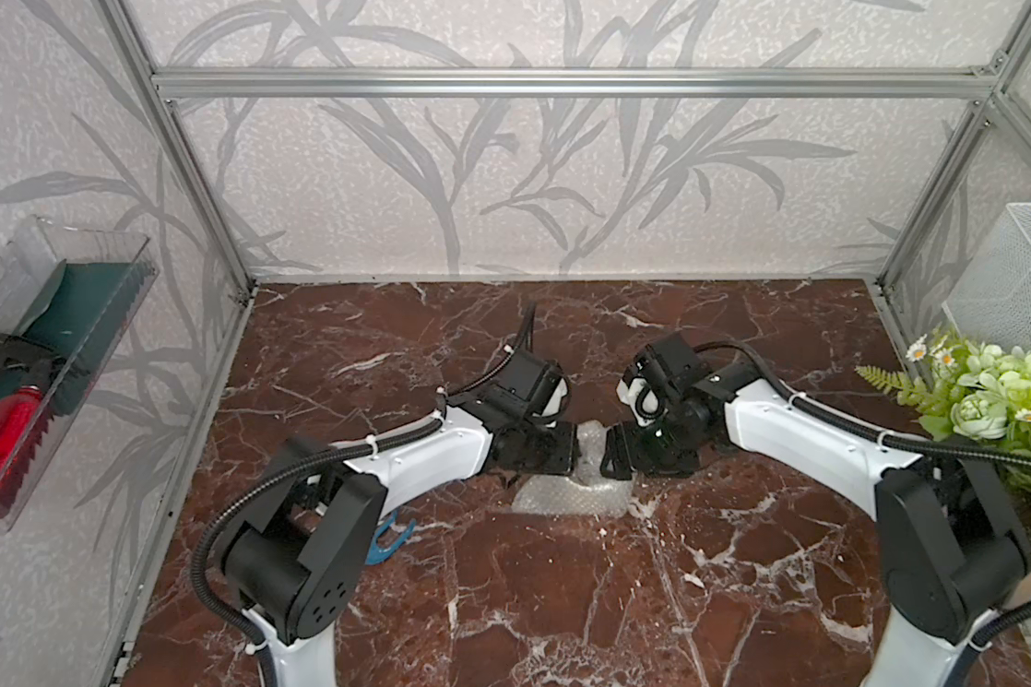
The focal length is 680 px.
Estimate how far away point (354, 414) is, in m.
1.054
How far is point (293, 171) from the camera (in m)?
1.093
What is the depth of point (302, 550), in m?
0.506
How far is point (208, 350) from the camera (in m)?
1.167
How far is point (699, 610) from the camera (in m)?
0.861
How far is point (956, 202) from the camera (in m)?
1.092
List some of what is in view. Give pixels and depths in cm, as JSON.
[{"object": "green card in tray", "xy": [98, 307], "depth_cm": 69.6}, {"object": "green white artificial flowers", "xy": [1019, 400], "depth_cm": 67.5}]
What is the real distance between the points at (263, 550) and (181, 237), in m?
0.758
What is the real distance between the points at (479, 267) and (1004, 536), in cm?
92.4
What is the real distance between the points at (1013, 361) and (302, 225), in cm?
104.2
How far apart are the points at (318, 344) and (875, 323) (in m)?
0.956
